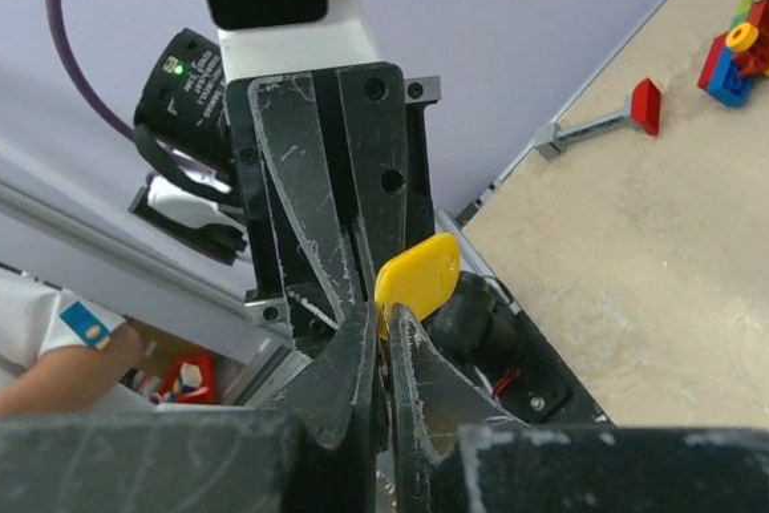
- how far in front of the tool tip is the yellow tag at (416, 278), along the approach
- 0.019 metres
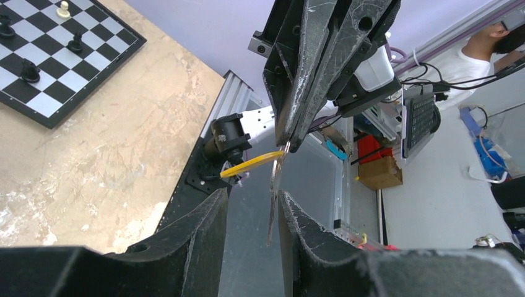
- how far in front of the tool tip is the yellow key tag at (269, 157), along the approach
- 0.015 metres
